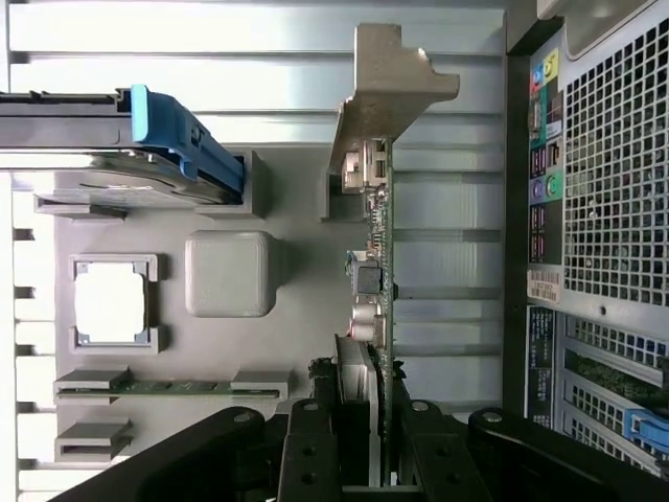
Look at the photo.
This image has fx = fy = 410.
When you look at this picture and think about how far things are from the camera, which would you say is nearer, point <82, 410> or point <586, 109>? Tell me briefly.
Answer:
point <586, 109>
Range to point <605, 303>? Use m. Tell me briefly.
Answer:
0.191 m, roughly.
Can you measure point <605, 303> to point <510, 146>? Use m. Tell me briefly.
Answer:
Around 0.117 m.
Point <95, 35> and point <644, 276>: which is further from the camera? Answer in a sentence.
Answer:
It would be point <95, 35>.
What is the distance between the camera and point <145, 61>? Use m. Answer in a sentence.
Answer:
I'd say 0.279 m.
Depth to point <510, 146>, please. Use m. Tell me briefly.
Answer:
About 0.262 m from the camera.
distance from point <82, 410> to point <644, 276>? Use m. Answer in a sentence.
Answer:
It's about 0.333 m.
